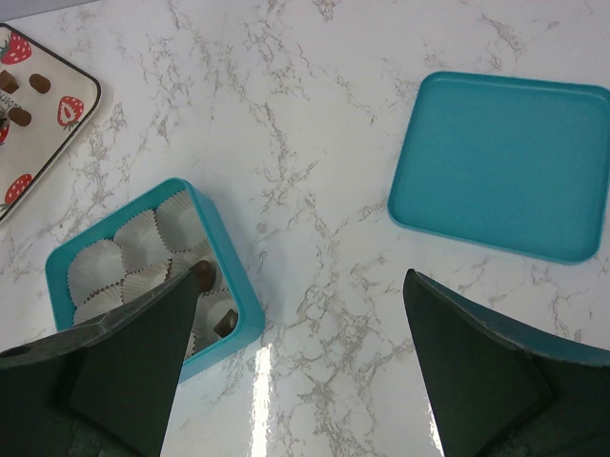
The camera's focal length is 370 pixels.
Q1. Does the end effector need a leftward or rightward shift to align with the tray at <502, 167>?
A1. right

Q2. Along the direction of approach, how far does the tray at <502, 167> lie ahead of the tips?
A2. about 20.4 cm

